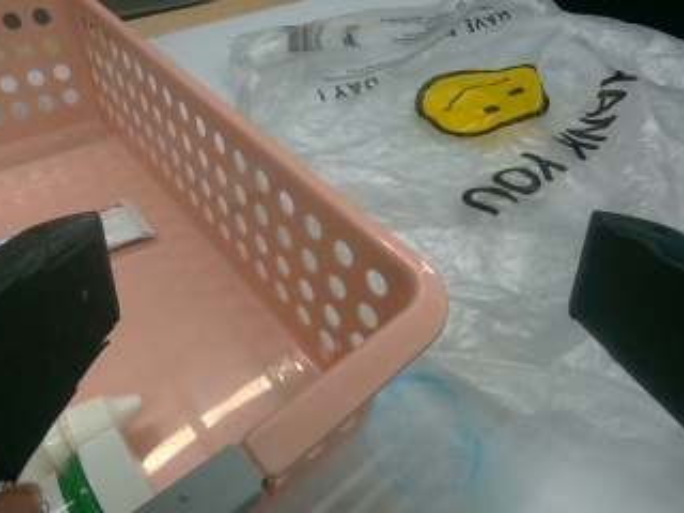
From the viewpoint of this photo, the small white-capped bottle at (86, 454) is 13.1 centimeters away.
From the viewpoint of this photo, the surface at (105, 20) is 22.6 centimeters away.
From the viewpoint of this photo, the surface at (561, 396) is 19.7 centimeters away.
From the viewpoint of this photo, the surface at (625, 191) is 29.6 centimeters away.
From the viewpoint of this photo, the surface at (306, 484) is 16.4 centimeters away.
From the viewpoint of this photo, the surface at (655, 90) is 39.2 centimeters away.
